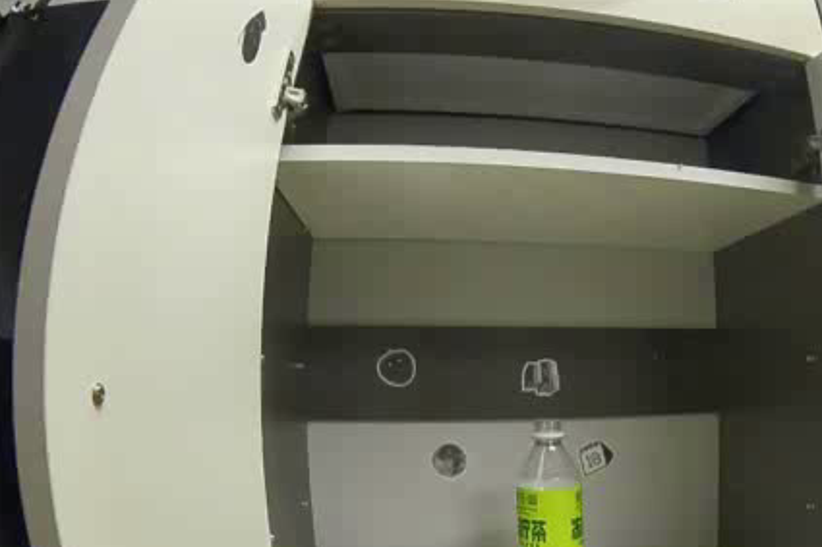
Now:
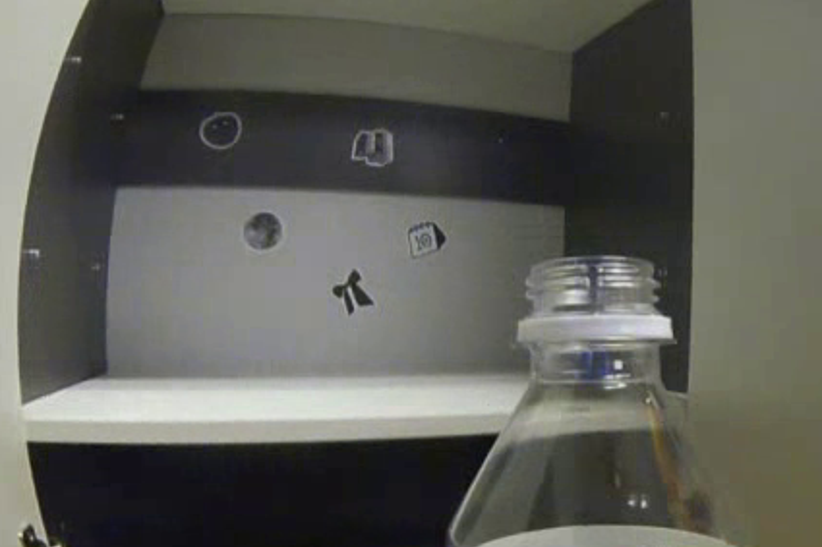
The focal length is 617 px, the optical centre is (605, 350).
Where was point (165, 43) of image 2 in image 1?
[321, 272]
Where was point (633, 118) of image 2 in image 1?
[780, 347]
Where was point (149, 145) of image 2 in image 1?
[330, 384]
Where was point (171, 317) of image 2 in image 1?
[375, 542]
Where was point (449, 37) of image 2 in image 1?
[594, 253]
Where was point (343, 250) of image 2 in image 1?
[523, 473]
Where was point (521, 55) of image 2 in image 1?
[663, 261]
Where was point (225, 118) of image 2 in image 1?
[398, 355]
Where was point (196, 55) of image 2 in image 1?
[354, 286]
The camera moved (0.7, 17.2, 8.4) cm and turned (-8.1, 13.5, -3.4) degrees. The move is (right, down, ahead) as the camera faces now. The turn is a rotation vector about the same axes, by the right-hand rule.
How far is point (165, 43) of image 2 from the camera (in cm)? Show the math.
Match in image 1: (321, 272)
Lens distortion: too large to triangulate
Depth by eye ≈ 46.8 cm
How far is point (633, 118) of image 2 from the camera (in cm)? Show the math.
Match in image 1: (780, 347)
Lens distortion: too large to triangulate
Depth by eye ≈ 57.3 cm
